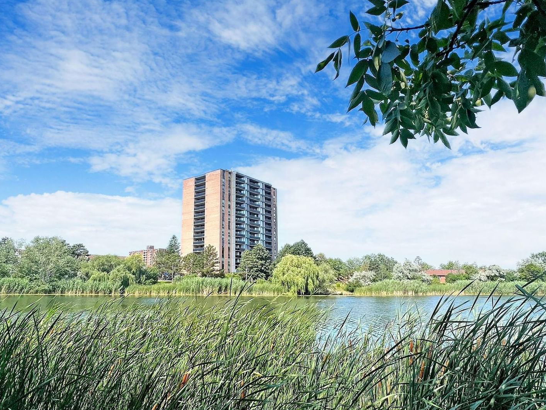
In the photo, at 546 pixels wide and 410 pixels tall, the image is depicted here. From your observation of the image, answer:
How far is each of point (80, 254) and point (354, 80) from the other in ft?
251

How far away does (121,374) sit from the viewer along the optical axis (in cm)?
187

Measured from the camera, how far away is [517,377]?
156 cm

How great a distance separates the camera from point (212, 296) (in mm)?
19678

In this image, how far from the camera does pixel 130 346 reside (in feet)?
9.06

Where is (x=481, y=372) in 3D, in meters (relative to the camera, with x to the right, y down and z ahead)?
(1.01, 0.81, 1.75)

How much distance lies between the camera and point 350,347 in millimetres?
2927

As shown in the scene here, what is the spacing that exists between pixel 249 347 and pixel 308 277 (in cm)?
2465

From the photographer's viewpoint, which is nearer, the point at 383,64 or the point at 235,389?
the point at 383,64

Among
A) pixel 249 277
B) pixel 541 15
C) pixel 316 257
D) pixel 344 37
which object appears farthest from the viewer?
pixel 316 257

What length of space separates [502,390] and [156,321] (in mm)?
2870

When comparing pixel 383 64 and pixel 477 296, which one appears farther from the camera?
pixel 477 296

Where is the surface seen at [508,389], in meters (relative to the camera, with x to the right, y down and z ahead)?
(1.03, 0.80, 1.57)

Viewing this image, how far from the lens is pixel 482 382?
68.4 inches

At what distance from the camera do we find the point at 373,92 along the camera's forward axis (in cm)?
151

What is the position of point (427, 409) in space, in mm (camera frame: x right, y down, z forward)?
(682, 904, 1599)

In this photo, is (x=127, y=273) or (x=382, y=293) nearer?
(x=382, y=293)

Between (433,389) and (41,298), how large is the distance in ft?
8.35

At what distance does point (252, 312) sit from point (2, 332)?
1788 millimetres

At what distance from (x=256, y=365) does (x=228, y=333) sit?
0.45 meters

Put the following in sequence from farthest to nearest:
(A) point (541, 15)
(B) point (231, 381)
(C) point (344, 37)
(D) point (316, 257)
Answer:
(D) point (316, 257)
(B) point (231, 381)
(C) point (344, 37)
(A) point (541, 15)

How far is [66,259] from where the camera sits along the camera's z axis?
118 ft

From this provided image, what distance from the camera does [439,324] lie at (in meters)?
1.71
